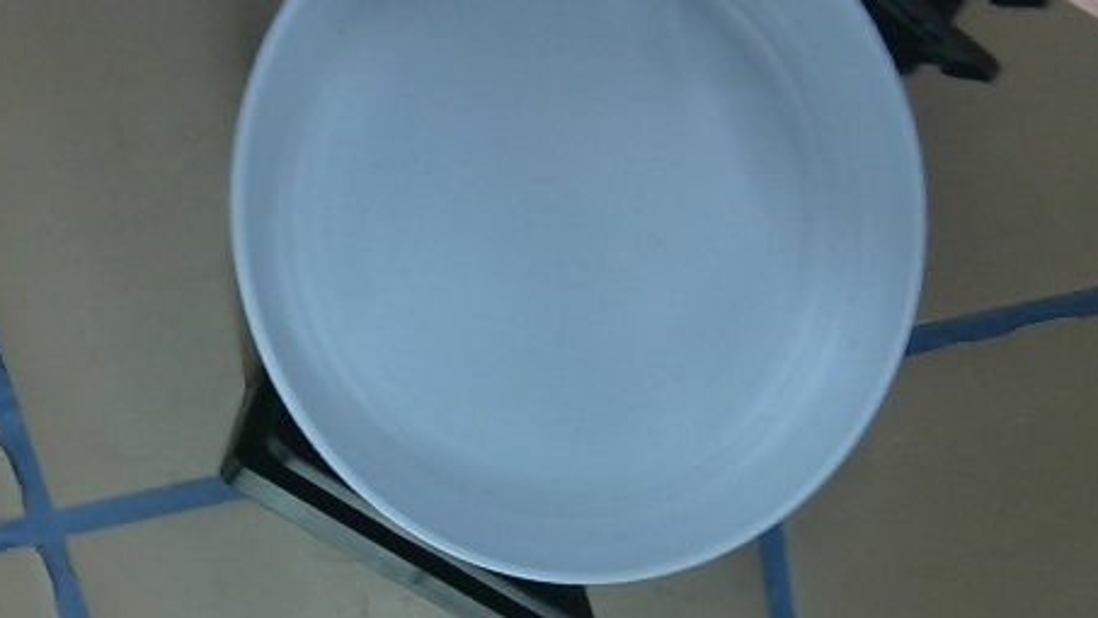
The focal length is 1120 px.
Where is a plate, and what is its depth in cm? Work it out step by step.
Position in the image: (580, 173)
Edges: (233, 212), (922, 212)
Size in pixels = 922 - 233 = 689 px
Real size ≈ 18.7 cm
Distance from the camera = focal length * real size / size in pixels = 1120 * 18.7 / 689 = 30.4 cm
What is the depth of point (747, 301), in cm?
34.4
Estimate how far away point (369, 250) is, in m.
0.325
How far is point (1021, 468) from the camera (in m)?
0.411
